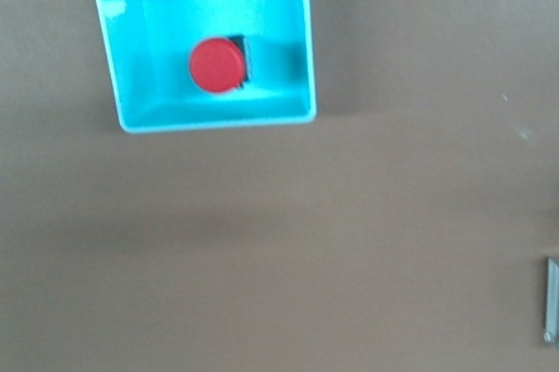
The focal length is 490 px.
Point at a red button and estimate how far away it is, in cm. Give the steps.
Pixel: (216, 66)
Edge pixels: (189, 66), (245, 66)
Apparent size = 245 - 189 = 56 px
True size: about 3.7 cm
Distance = focal length * true size / apparent size = 490 * 3.7 / 56 = 32.4 cm
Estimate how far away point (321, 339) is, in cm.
49.9
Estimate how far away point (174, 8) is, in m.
0.390
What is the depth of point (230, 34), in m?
0.397
